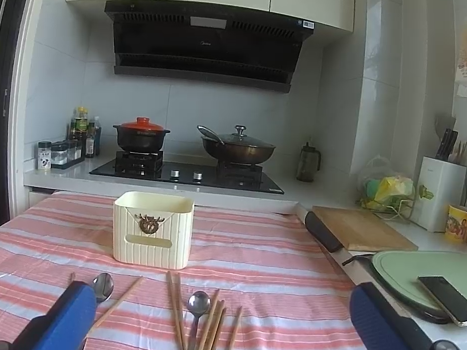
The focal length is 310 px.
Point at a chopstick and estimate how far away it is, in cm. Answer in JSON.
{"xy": [230, 343], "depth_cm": 41.5}
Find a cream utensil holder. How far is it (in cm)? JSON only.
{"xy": [152, 225], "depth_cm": 59.5}
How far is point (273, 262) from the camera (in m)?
0.701
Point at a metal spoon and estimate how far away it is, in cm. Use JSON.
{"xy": [200, 300], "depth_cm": 49.6}
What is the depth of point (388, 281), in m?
0.493
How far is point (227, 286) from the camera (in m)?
0.579
